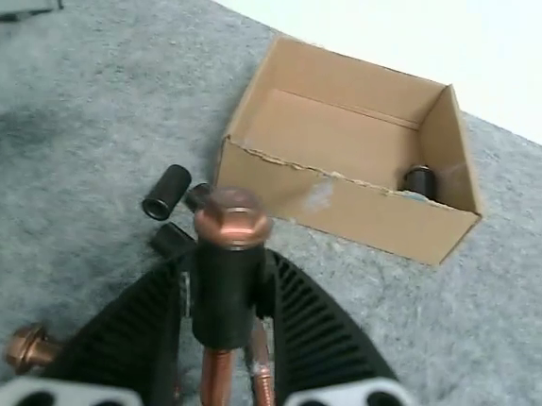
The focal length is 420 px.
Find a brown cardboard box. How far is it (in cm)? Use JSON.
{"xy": [329, 127], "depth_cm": 35.6}
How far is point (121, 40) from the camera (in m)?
0.403
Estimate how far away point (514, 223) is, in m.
0.315
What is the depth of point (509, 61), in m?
0.388
